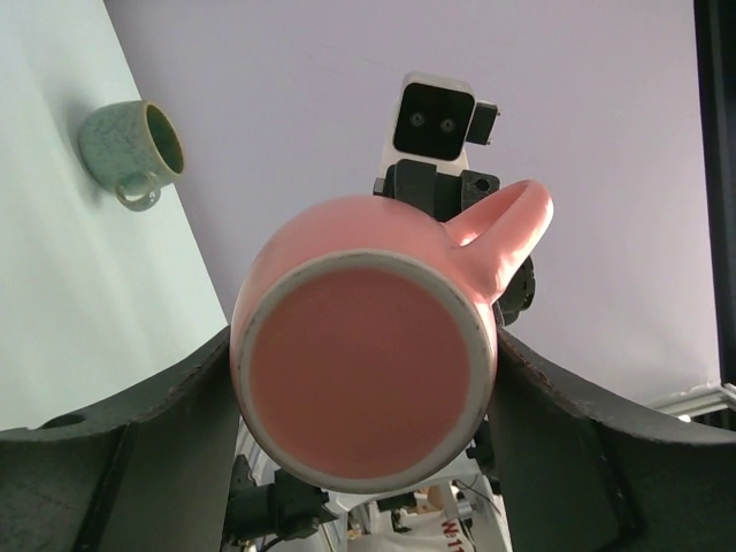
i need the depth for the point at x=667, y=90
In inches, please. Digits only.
30.7
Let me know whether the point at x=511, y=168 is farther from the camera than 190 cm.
no
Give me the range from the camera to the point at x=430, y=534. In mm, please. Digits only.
1367
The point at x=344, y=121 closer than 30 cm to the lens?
no
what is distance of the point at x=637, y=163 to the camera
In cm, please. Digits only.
81.0
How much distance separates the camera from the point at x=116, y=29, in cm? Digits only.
70.8
